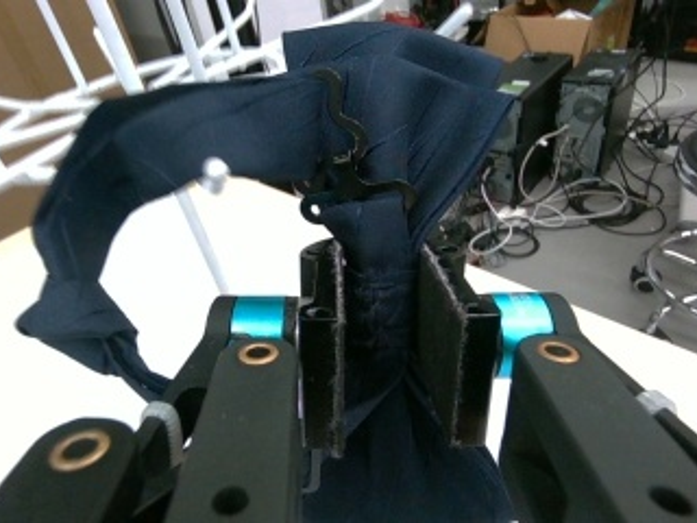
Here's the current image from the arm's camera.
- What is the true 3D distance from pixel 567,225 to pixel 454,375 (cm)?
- roughly 148.6cm
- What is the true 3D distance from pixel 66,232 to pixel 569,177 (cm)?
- roughly 168.7cm
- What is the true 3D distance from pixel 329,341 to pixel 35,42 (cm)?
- roughly 191.5cm
